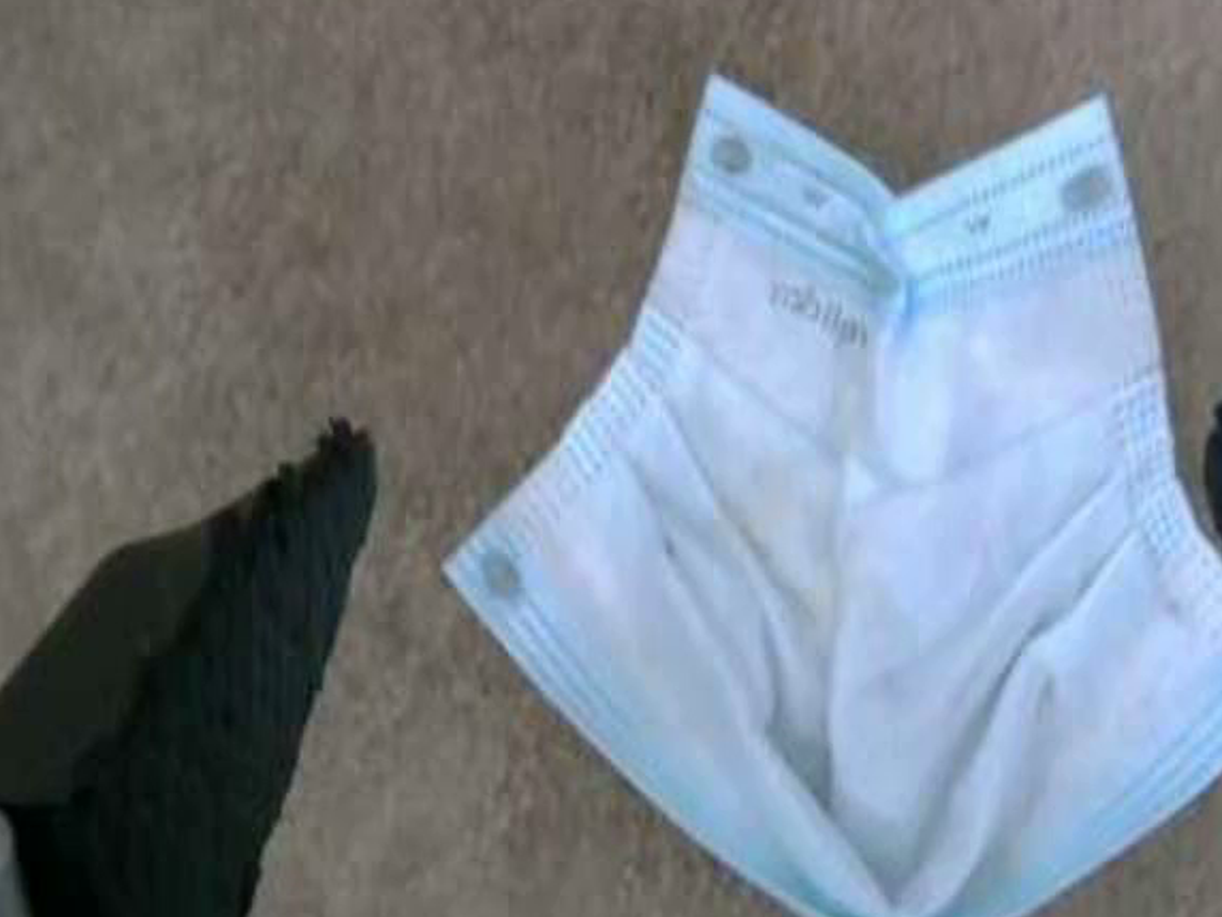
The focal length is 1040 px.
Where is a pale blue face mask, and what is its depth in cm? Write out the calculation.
Location: (859, 571)
Endpoints: (482, 616), (1164, 414)
Size in pixels = √((1164 - 482)² + (616 - 414)²) = 711 px
True size ≈ 12.1 cm
Distance from the camera = focal length × true size / size in pixels = 1040 × 12.1 / 711 = 17.7 cm
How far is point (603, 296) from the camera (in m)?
0.202
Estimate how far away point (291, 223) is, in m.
0.215
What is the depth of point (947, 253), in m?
0.182
